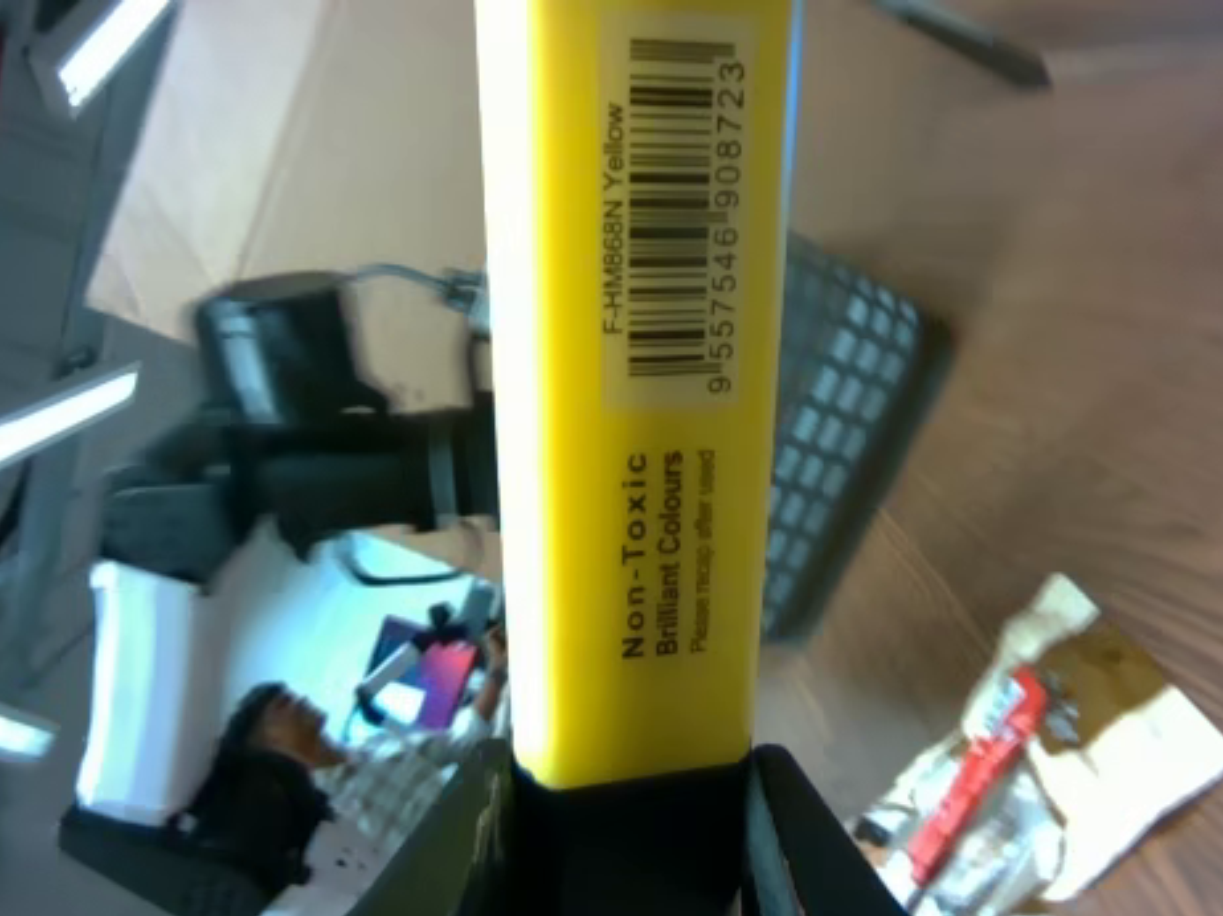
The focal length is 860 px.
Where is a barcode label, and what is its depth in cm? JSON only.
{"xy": [673, 123], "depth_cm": 6.8}
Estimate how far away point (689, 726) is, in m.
0.082
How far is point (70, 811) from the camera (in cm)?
46.7
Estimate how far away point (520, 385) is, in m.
0.074
